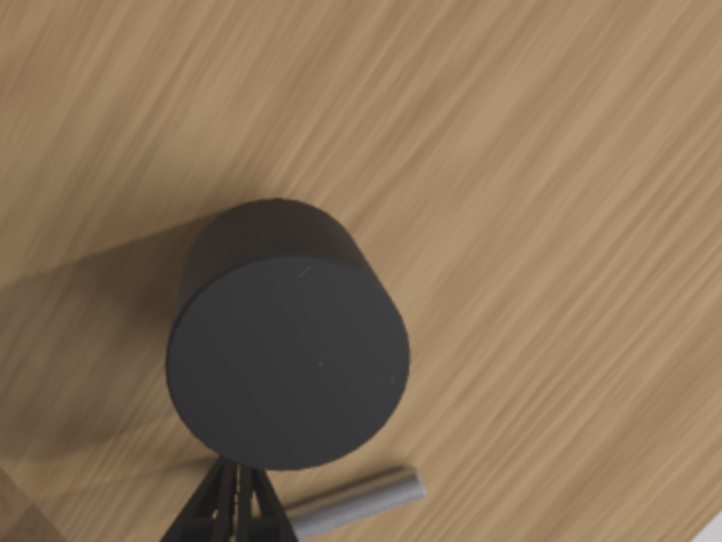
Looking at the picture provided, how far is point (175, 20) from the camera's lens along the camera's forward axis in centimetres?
11.8

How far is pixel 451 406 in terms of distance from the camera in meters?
0.16

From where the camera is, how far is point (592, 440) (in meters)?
0.17

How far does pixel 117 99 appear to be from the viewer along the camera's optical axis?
0.395 feet

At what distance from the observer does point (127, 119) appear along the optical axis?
0.12 metres

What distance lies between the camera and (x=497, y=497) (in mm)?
173

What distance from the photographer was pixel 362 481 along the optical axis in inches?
6.42

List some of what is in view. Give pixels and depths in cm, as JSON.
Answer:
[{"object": "cylinder", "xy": [283, 339], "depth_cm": 10.4}]

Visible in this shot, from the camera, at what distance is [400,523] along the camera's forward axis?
170mm

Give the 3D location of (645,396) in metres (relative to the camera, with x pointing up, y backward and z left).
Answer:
(-0.031, -0.170, -0.068)

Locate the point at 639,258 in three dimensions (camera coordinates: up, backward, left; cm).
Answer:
(0.3, -15.6, -6.2)
